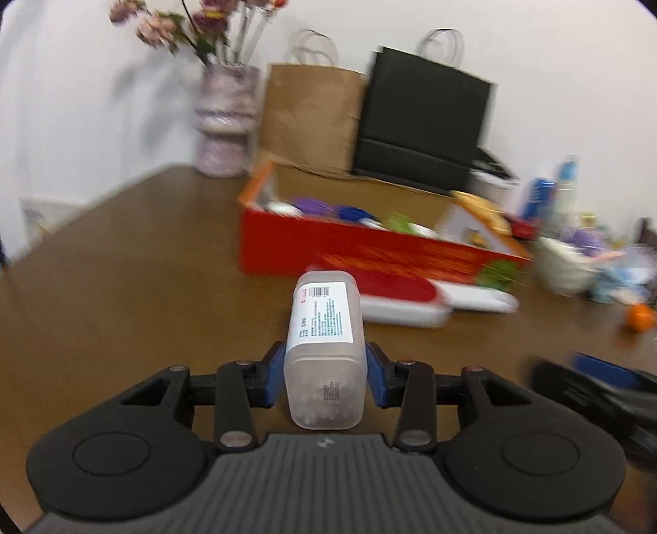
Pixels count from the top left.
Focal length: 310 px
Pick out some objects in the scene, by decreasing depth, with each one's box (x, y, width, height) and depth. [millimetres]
- blue bottle: [521, 178, 34, 46], 649 mm
- brown paper bag: [259, 64, 106, 113], 573 mm
- marbled flower vase: [195, 64, 64, 114], 517 mm
- yellow object: [451, 191, 60, 45], 483 mm
- yellow object: [463, 228, 27, 21], 436 mm
- red box: [239, 162, 292, 126], 287 mm
- red and white case: [347, 269, 105, 59], 268 mm

